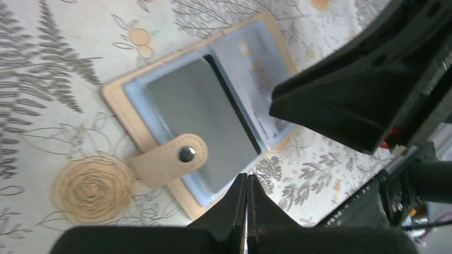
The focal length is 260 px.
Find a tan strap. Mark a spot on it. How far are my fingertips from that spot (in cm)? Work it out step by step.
Where the fingertips would meet: at (247, 178), depth ~ 14.9 cm
Tan strap: at (159, 167), depth ~ 15.4 cm
Forward = object depth - fingertip depth = 15.4 - 14.9 = 0.5 cm
Right of the fingertips ~ -5.3 cm
Down from the fingertips ~ -0.6 cm
Straight-line distance = sqrt(forward**2 + right**2 + down**2) = sqrt(0.5**2 + (-5.3)**2 + (-0.6)**2) = 5.4 cm
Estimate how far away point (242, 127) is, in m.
0.20
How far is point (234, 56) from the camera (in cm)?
20.0
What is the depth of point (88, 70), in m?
0.15
